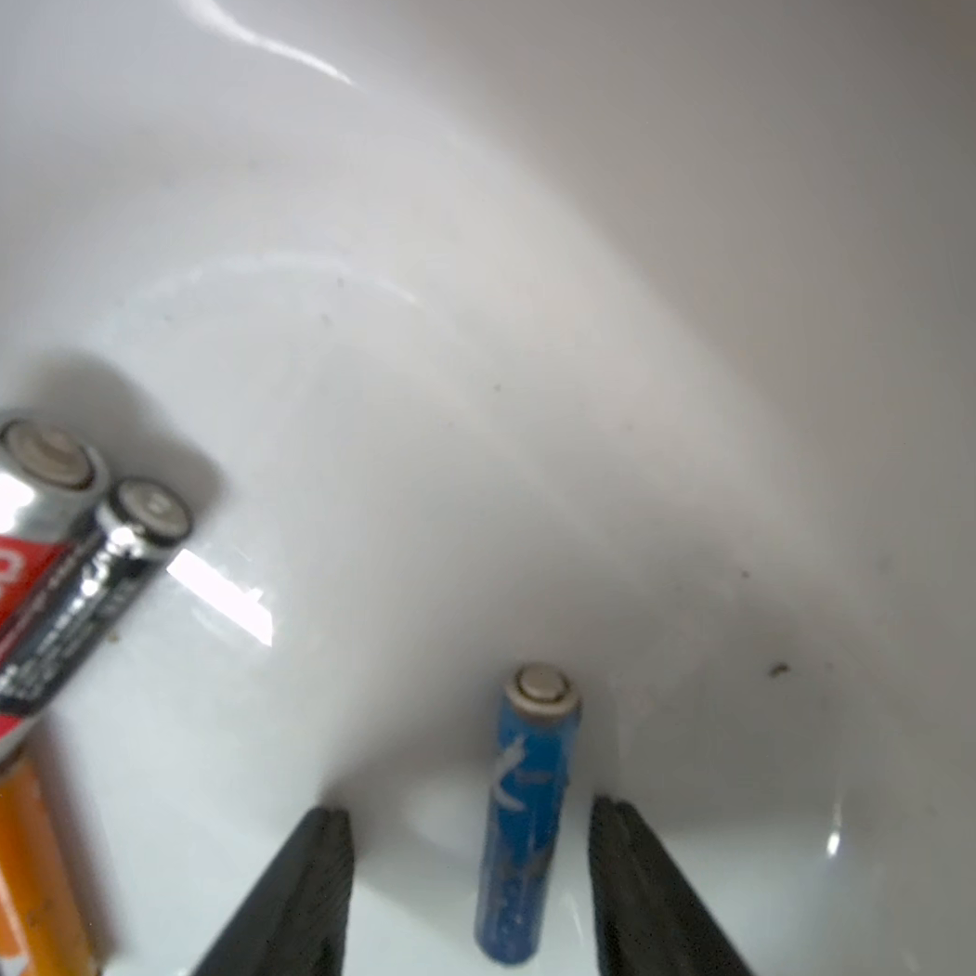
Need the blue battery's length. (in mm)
44
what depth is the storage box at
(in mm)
79
